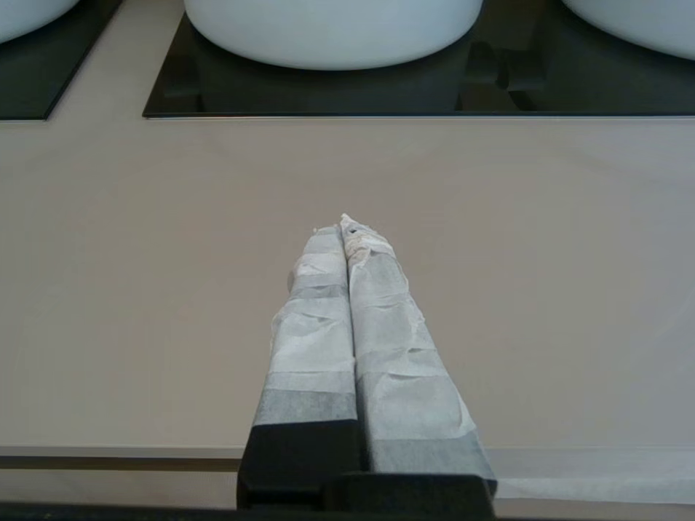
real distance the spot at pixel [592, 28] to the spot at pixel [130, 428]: 51.2 cm.
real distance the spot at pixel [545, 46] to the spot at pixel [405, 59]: 13.5 cm.
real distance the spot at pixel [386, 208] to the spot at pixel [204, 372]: 15.4 cm.
